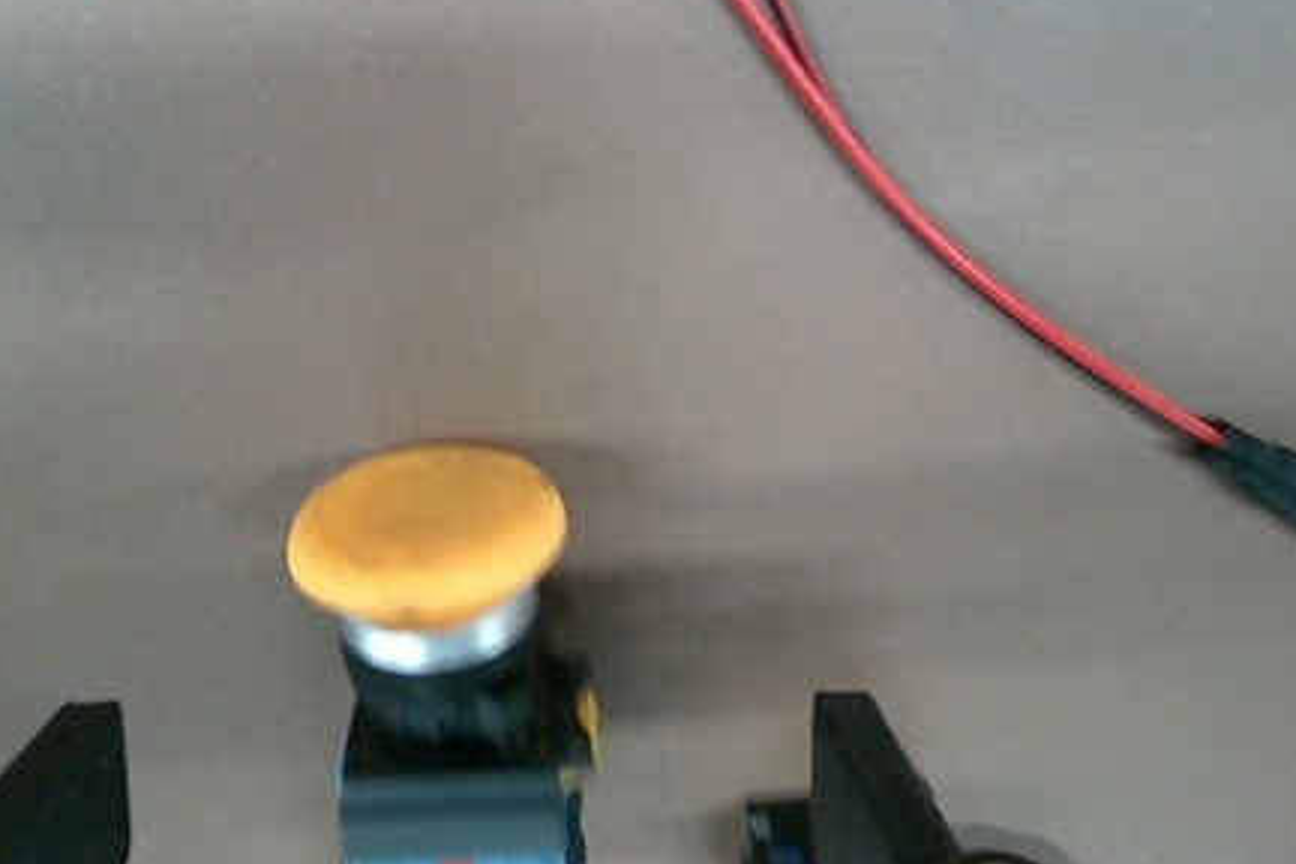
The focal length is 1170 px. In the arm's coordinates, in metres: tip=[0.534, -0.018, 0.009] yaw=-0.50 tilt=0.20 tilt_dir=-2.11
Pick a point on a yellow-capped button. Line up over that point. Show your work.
Yellow-capped button: pixel (424, 538)
Where the gripper would land: (476, 719)
Gap right in the picture ≈ -0.007 m
Gap up in the picture ≈ 0.027 m
Picture right, in the arm's axes = (cos(yaw), sin(yaw)) = (cos(-0.50), sin(-0.50)) = (0.878, -0.479)
Picture up, in the arm's axes = (-sin(yaw), cos(yaw)) = (0.479, 0.878)
Move = gap right * picture right + gap up * picture up = -0.007 * (0.878, -0.479) + 0.027 * (0.479, 0.878) = (0.007, 0.027) m
Target = tip + move = (0.534, -0.018) + (0.007, 0.027) = (0.541, 0.009) m
Length of the move = sqrt(0.007^2 + 0.027^2) = 0.028 m
Lined up before moving (within 0.02 m)? 0.028 >= 0.02, so no
